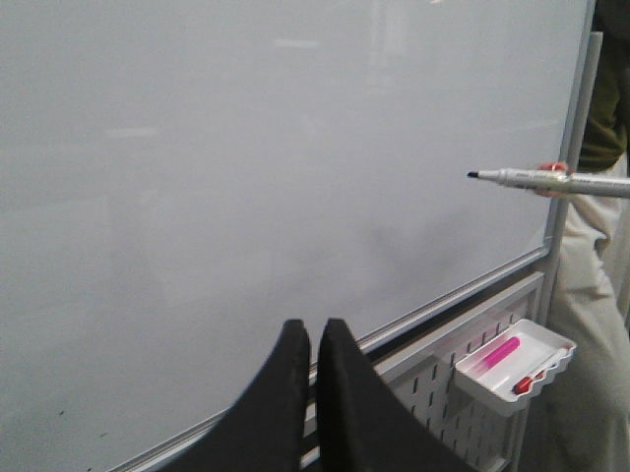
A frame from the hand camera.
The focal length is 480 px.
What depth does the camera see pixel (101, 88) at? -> around 0.26 meters
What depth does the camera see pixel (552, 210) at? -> around 0.73 meters
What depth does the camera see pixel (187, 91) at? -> around 0.29 meters
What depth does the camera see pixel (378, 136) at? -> around 0.42 meters
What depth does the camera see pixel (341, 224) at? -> around 0.42 meters
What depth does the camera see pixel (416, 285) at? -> around 0.52 meters
